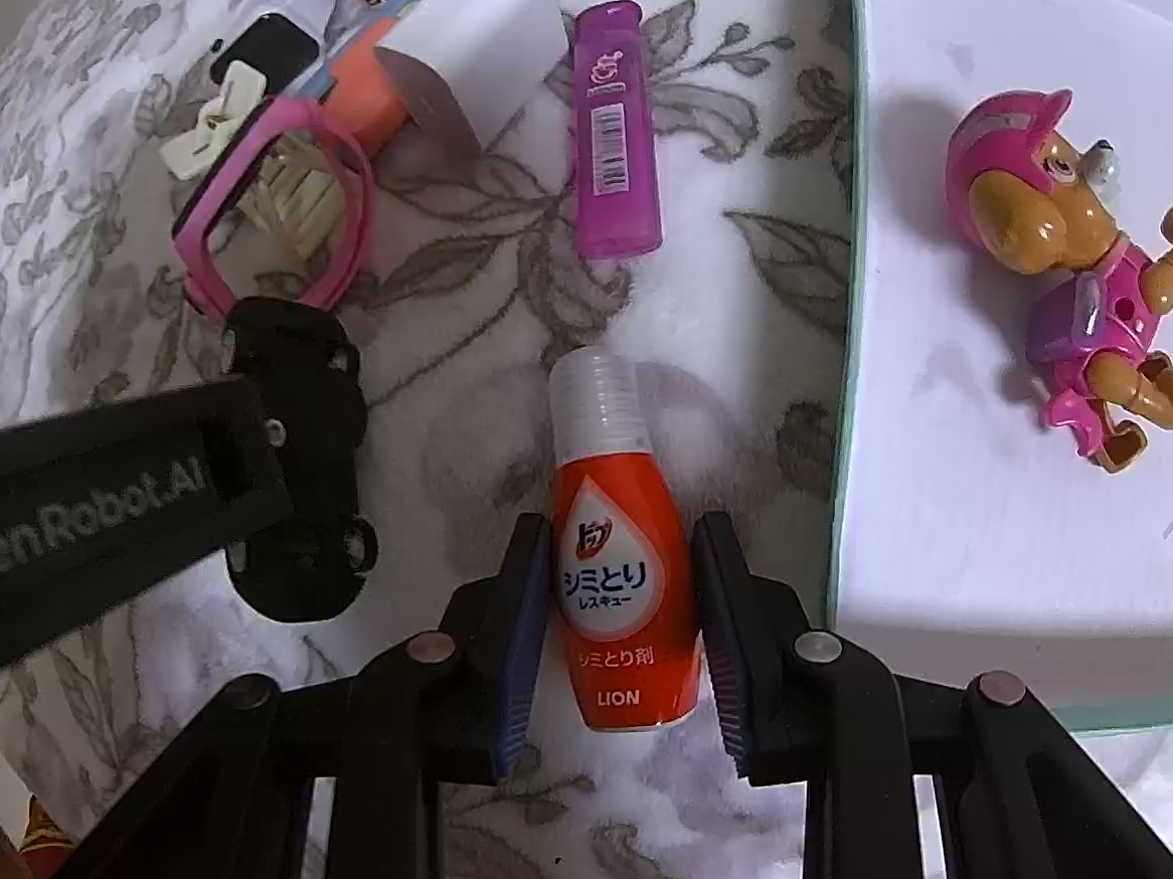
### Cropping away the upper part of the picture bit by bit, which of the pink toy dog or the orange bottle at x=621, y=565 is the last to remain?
the orange bottle

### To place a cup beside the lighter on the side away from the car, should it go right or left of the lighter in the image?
right

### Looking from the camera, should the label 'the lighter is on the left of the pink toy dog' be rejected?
no

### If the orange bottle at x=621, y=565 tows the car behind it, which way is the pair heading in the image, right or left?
right

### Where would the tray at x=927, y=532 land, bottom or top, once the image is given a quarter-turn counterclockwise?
top

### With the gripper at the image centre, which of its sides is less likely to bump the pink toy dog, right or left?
left

